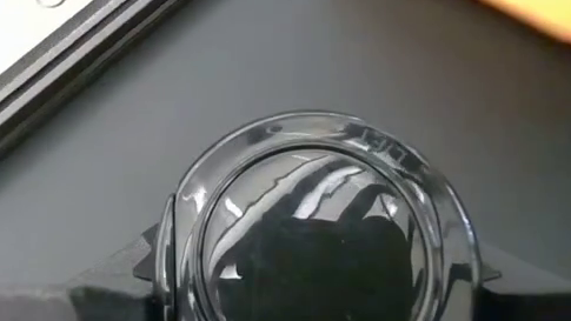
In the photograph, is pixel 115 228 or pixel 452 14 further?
pixel 452 14

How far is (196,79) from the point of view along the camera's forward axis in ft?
0.657

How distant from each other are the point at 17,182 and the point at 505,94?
9.51 inches

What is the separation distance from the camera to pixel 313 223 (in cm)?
6.8

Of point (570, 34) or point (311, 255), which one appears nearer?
point (311, 255)

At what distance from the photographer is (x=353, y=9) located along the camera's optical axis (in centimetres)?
21.0

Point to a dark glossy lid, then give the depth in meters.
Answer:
[319, 241], 0.067 meters

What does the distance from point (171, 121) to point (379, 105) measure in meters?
0.104

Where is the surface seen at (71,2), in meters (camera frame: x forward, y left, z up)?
(1.385, 0.827, 0.609)

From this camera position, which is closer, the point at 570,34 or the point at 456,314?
the point at 456,314

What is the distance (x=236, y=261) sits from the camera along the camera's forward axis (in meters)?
0.066

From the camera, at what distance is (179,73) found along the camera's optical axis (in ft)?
0.666

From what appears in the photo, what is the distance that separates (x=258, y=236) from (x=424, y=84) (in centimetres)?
15.0

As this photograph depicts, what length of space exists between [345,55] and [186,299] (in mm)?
161

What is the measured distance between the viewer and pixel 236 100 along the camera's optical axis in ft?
0.635

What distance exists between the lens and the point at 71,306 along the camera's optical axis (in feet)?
0.110

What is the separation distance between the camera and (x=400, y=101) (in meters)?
0.186

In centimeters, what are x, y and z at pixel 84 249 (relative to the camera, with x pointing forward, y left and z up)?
(16.6, 9.1, -4.0)
